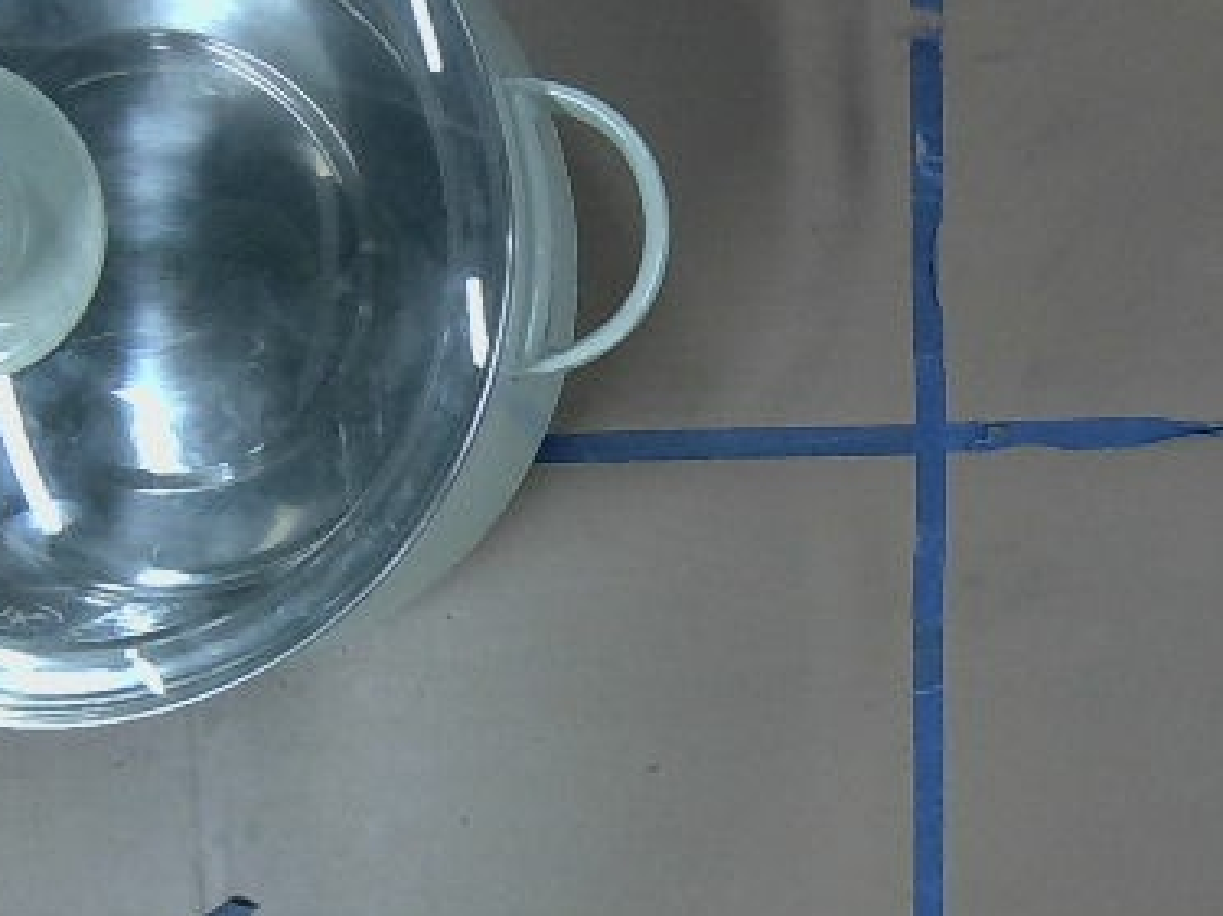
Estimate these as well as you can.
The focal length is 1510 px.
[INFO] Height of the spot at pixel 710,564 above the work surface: 0.0 centimetres.
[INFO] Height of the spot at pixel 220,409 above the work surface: 8.6 centimetres.
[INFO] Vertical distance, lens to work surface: 49.6 centimetres.
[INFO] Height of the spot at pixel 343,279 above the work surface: 8.9 centimetres.
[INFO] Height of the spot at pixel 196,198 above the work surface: 8.8 centimetres.
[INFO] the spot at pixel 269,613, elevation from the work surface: 12.4 centimetres.
